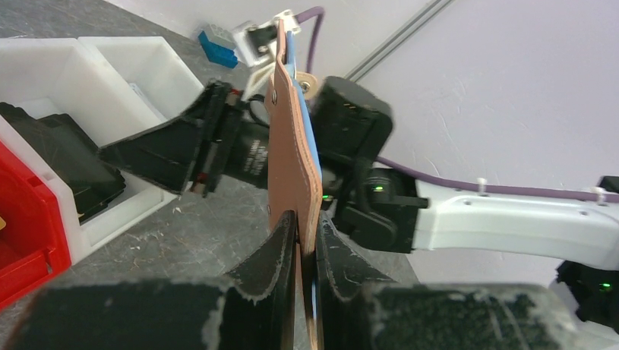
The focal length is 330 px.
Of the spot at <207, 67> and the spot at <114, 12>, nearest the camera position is the spot at <114, 12>.
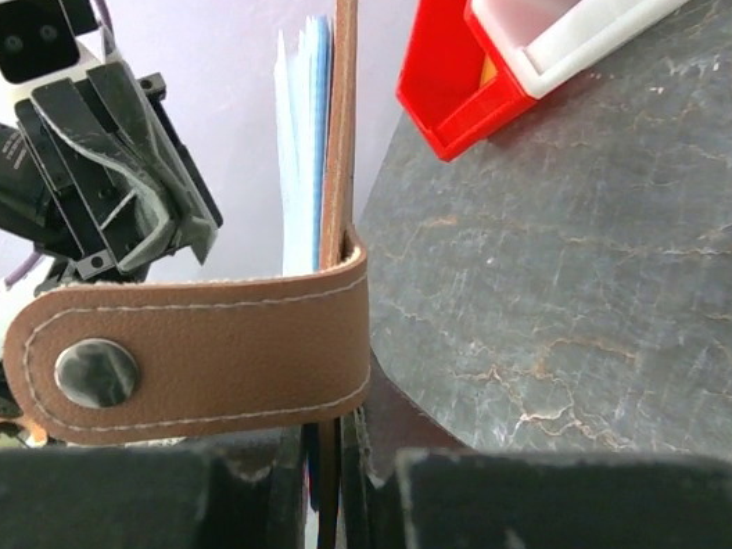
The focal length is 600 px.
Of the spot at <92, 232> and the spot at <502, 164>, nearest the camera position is the spot at <92, 232>.
